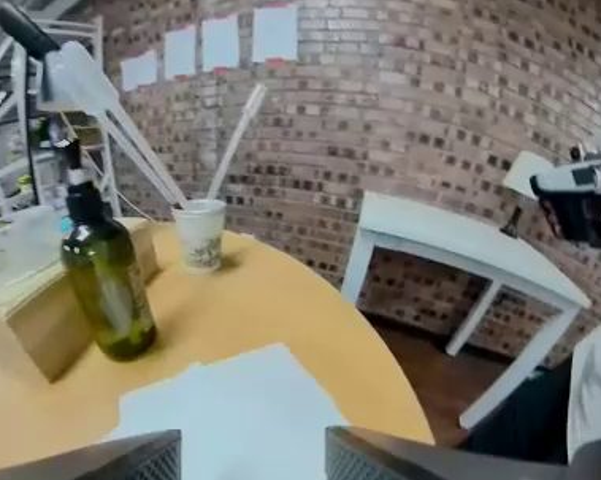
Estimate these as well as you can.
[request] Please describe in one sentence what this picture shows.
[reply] The picture shows a round wooden-topped table holding a green bottle, a cup and some white paper, with a white table standing against a brick wall in the background.
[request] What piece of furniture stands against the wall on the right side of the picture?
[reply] A white table
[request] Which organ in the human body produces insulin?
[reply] The pancreas
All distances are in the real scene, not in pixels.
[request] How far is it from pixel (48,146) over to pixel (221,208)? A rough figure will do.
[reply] 1886 mm
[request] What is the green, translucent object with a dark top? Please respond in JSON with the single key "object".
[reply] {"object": "bottle"}
